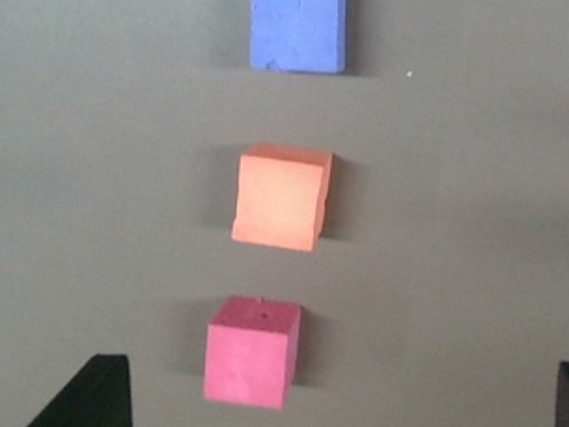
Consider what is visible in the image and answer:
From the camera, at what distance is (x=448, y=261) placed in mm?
574

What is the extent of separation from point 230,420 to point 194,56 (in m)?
0.303

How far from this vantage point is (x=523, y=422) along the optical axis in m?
0.594

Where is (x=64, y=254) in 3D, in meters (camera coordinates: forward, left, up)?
(0.628, 0.177, -0.031)

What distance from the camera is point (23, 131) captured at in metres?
0.609

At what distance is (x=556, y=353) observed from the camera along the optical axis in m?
0.576

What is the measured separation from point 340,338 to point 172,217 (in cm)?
16.8

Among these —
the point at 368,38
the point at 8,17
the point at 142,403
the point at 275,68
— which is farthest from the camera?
the point at 142,403

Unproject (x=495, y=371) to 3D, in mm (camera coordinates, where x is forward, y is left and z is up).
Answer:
(589, -172, -129)

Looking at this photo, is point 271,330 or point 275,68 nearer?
point 275,68

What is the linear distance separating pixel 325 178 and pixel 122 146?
0.170 m

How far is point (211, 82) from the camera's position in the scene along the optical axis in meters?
0.573

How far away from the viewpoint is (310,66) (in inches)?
19.63

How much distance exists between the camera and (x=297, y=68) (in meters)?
0.501

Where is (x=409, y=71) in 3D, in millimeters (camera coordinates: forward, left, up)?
(544, -96, 109)

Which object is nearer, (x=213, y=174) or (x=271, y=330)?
(x=271, y=330)

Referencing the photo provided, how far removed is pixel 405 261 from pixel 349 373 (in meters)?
0.106

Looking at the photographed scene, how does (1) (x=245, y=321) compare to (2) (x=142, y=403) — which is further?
(2) (x=142, y=403)

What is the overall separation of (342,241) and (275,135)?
10.0 centimetres

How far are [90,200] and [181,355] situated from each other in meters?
0.148

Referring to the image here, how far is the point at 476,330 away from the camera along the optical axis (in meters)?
0.583

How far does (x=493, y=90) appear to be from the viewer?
53.6 centimetres

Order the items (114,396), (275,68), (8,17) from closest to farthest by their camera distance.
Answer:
(114,396), (275,68), (8,17)
